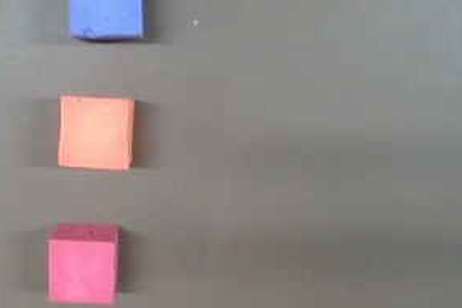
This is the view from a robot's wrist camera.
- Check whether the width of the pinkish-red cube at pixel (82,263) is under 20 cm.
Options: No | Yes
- Yes
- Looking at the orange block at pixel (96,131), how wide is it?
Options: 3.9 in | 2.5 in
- 2.5 in
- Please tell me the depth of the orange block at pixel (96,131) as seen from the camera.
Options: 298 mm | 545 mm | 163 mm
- 545 mm
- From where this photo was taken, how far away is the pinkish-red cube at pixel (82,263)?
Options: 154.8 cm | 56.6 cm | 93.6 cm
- 56.6 cm
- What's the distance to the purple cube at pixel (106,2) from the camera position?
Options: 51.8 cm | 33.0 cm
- 51.8 cm
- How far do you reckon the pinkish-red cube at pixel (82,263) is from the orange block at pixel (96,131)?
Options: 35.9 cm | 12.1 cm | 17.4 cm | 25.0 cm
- 12.1 cm
